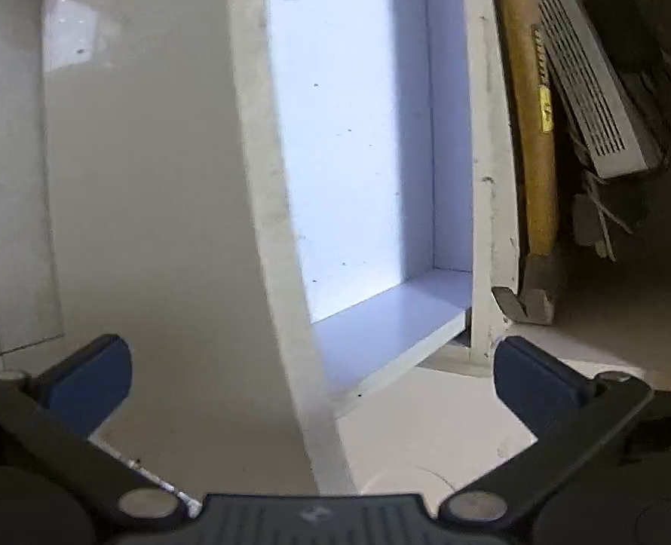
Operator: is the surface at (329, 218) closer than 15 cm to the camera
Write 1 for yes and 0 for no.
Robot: 0
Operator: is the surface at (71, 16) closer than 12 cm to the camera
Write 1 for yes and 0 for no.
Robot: 0
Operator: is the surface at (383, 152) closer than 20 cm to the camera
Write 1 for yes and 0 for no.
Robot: 0
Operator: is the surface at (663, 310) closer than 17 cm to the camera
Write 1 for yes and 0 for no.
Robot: 0
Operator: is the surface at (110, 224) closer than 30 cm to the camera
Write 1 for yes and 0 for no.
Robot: 1
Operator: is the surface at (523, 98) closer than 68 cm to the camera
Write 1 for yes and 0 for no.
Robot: 1
